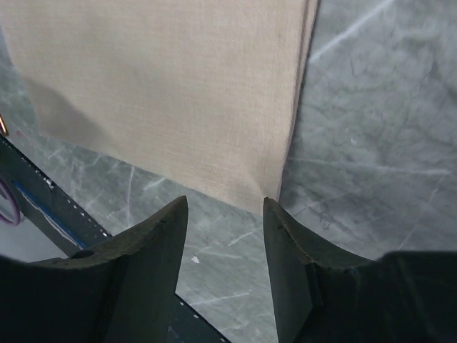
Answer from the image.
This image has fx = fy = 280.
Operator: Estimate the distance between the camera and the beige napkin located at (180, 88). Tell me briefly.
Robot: About 0.193 meters from the camera.
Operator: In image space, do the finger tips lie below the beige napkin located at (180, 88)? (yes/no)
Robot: Yes.
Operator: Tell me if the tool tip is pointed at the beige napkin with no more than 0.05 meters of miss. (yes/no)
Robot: yes
